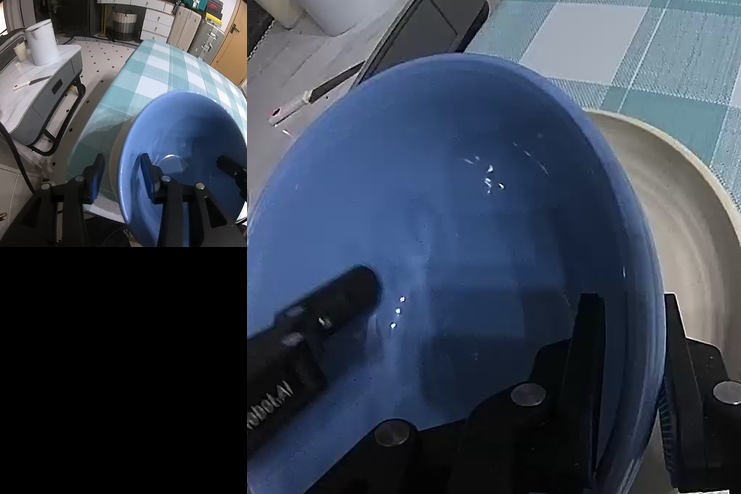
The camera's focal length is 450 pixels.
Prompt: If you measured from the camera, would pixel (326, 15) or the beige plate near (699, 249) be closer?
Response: The beige plate near (699, 249).

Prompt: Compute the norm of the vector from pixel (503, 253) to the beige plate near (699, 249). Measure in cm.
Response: 8 cm.

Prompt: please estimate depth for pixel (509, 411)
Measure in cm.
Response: 8 cm.

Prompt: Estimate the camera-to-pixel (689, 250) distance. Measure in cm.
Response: 17 cm.

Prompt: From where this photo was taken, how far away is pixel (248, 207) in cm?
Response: 61 cm.

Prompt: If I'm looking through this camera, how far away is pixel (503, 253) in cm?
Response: 17 cm.

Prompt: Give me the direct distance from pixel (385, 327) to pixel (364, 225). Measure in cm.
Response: 4 cm.

